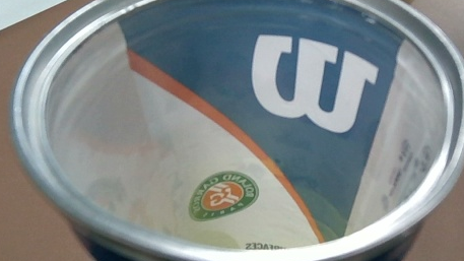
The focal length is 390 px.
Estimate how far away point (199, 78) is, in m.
0.123
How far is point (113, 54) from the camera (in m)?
0.101
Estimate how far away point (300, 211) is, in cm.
15.1
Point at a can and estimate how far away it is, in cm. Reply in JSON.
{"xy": [245, 132], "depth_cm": 13.8}
